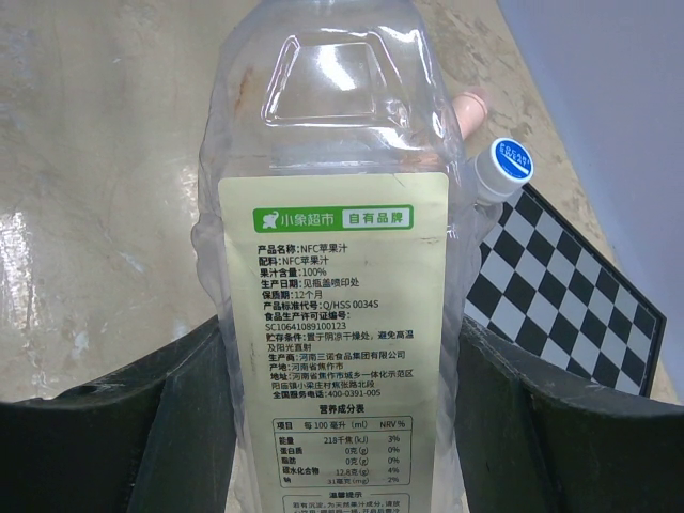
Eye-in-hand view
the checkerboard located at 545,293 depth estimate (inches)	18.7
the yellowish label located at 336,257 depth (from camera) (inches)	3.7
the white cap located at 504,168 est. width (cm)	3.4
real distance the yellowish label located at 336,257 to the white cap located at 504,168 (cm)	16.5
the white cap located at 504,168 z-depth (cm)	22.6
